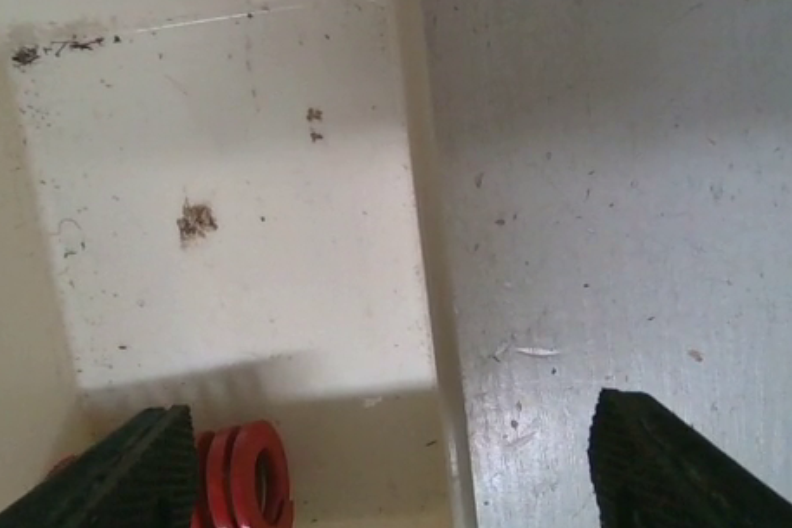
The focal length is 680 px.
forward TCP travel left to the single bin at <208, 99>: 75 millimetres
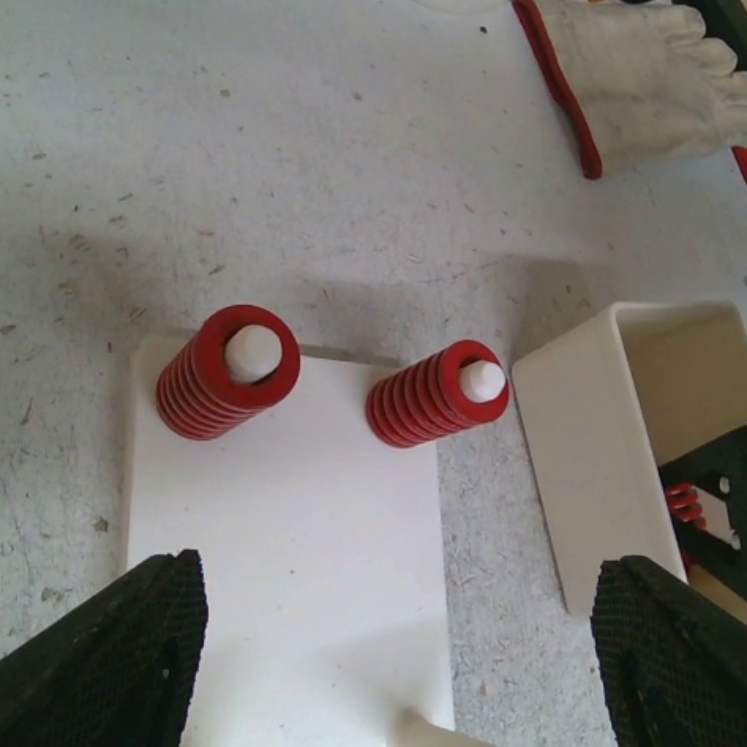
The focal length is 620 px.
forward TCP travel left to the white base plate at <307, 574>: 93 millimetres
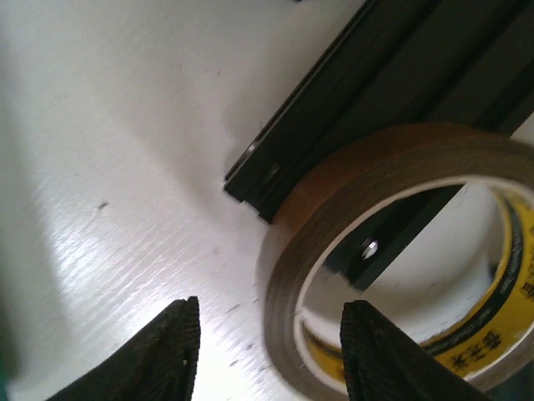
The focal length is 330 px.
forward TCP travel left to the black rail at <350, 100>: 33 millimetres
